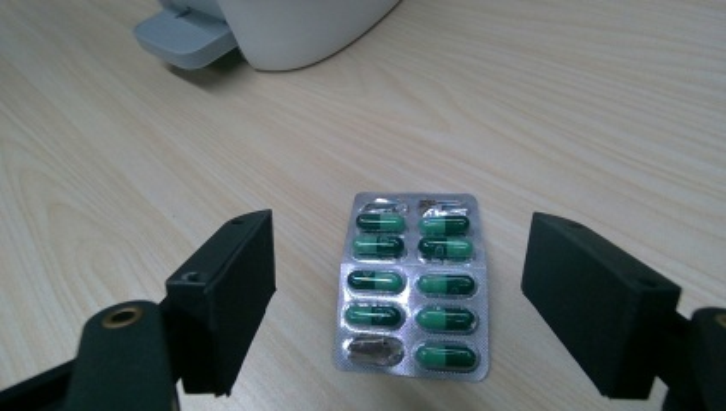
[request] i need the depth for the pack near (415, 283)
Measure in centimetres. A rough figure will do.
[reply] ~14 centimetres.
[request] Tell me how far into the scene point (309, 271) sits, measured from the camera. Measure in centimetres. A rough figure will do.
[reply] ~16 centimetres.
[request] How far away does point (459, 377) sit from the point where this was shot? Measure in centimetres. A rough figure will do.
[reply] ~13 centimetres.
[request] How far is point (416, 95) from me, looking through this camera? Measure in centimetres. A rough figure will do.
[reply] ~21 centimetres.
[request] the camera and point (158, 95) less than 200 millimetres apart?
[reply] Nope.
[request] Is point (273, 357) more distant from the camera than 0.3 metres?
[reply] Nope.
